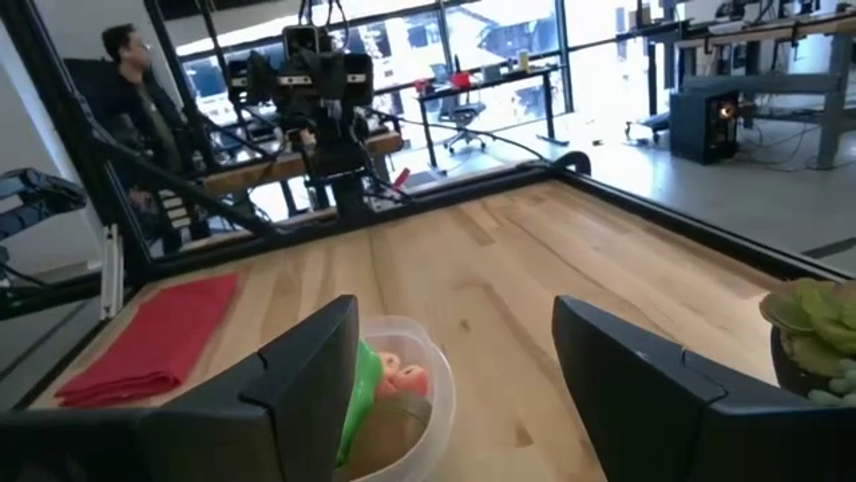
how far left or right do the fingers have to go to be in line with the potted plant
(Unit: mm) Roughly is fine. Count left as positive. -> -198
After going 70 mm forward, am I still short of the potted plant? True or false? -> True
